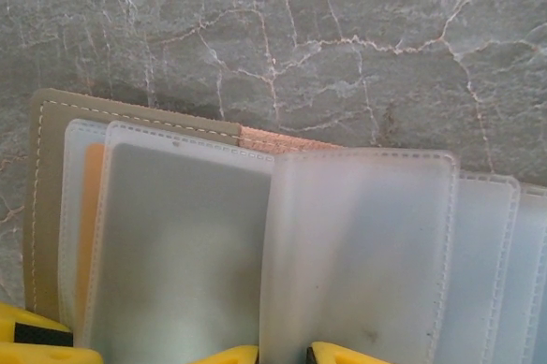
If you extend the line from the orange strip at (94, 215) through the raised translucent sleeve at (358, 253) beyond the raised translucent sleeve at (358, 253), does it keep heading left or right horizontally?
right

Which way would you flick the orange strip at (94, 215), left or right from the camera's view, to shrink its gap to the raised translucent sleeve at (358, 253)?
right

